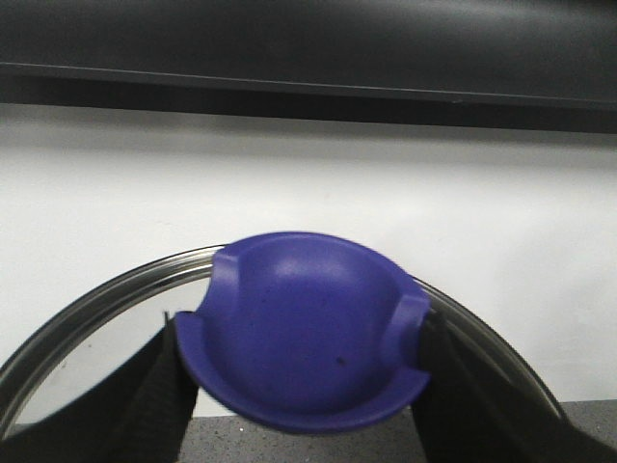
Prompt: camera to the spot at (565,285) distance pls
Answer in a sentence.
Response: From the lens, the spot at (565,285) is about 45.0 cm away.

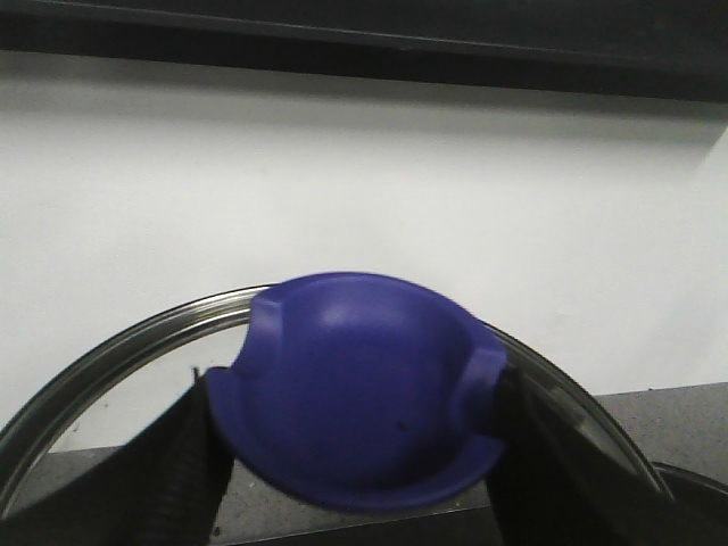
Prompt: camera to the spot at (256,163) distance pls
Answer in a sentence.
Response: From the lens, the spot at (256,163) is about 36.2 cm away.

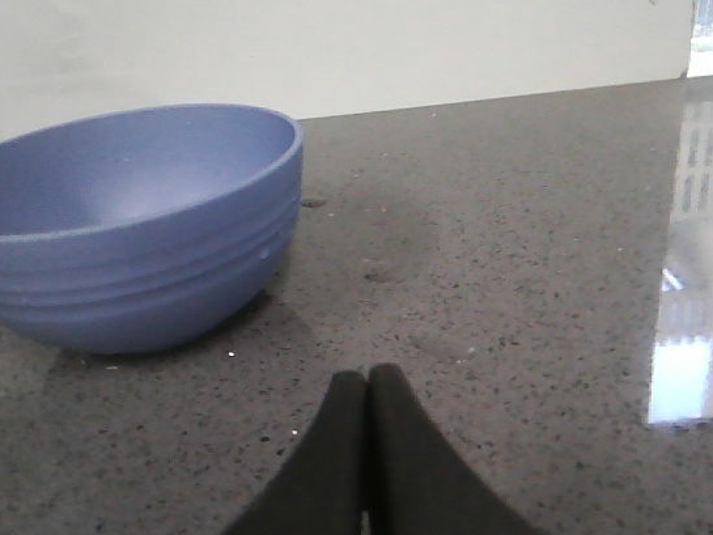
Prompt: camera to the spot at (531,297) distance pls
Answer in a sentence.
Response: From the lens, the spot at (531,297) is about 27.1 cm away.

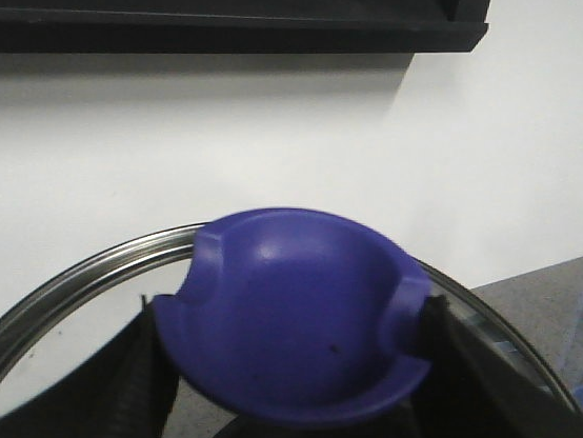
Prompt: camera to the spot at (522,396) distance pls
Answer in a sentence.
Response: From the lens, the spot at (522,396) is about 8.3 cm away.

